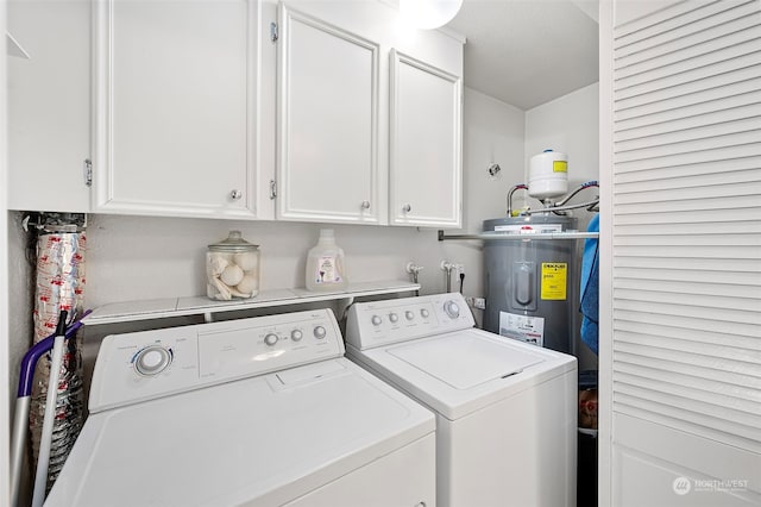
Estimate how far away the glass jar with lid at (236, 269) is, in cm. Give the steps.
Edges: (232, 230), (232, 300)
Physical size ≈ 26.8 cm
Size in the image = 300 − 230 = 70 px
Focal length ≈ 310 px
Depth = focal length × physical size / size in the image = 310 × 26.8 / 70 = 118.7 cm
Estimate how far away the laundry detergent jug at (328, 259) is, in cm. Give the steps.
Edges: (325, 228), (325, 290)
Physical size ≈ 28.3 cm
Size in the image = 290 − 228 = 62 px
Depth = focal length × physical size / size in the image = 310 × 28.3 / 62 = 141.5 cm
